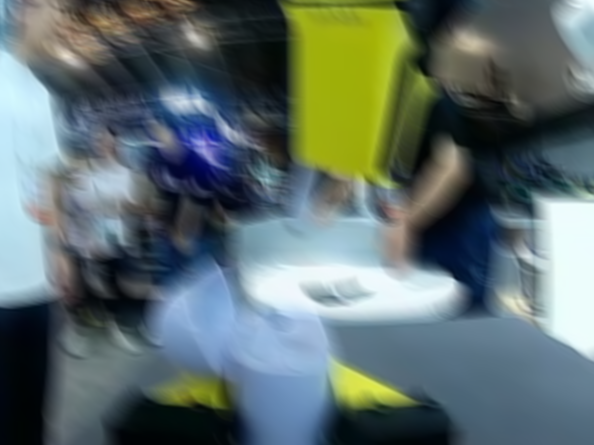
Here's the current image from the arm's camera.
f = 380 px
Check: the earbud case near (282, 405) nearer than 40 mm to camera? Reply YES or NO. NO.
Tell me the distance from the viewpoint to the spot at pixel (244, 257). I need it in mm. It's 1554 mm away.
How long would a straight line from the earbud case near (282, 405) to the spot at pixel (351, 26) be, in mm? roughly 86 mm
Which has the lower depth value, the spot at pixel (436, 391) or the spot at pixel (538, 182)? The spot at pixel (436, 391) is closest.
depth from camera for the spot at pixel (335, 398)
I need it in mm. I'd estimate 94 mm.
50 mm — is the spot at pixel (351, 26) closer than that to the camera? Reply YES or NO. NO.
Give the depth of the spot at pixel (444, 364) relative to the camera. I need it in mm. It's 488 mm away.
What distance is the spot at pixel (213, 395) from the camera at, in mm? The depth is 90 mm.
